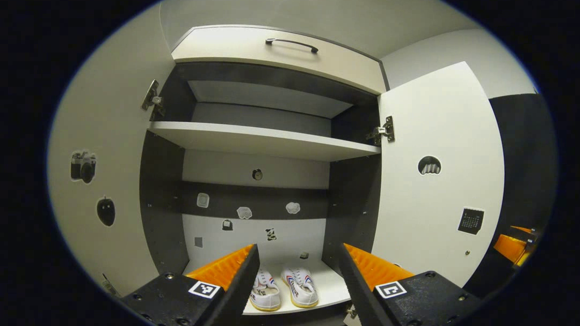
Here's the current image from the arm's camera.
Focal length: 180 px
Compared with the spot at [229, 262], is the white-and-dark-grey shoe cabinet near [262, 141] closer to the camera?
(1) Yes
(2) No
2
distance the white-and-dark-grey shoe cabinet near [262, 141] and the spot at [201, 59]
(1) 14.4 inches
(2) 6.5 inches
(3) 9.7 inches
(4) 21.5 inches
3
quick q: the spot at [332, 73] farther from cam than the spot at [330, 151]?
(1) No
(2) Yes
1
How much is the distance from the spot at [332, 73] to the spot at [384, 168]?
(1) 10.2 inches
(2) 4.8 inches
(3) 22.0 inches
(4) 47.2 inches
1
Does the spot at [384, 168] lie beyond 7 inches of the camera?
(1) No
(2) Yes
2
What distance separates the spot at [201, 59] from the camera?
(1) 10.0 inches
(2) 85.4 inches
(3) 20.5 inches
(4) 41.8 inches
1
